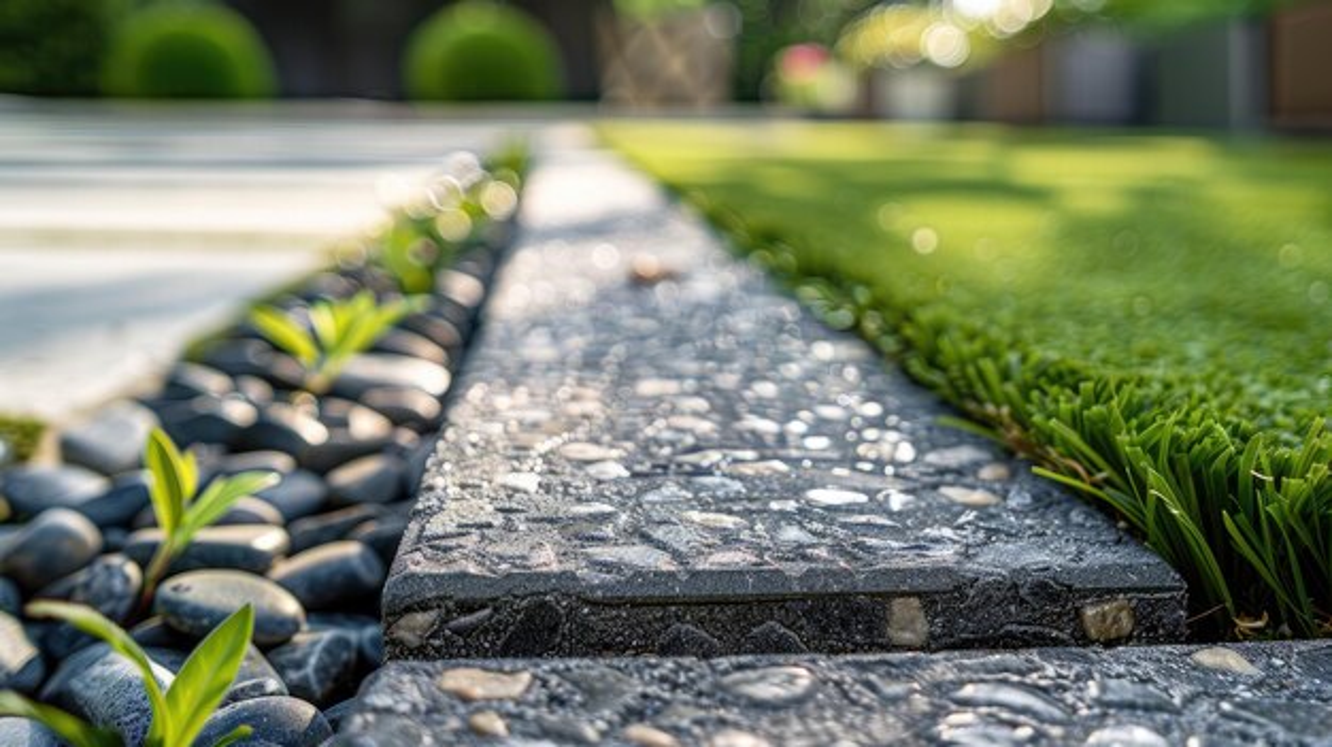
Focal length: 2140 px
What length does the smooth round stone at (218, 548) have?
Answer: 5 centimeters
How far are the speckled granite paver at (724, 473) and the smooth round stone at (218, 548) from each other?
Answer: 16 centimeters
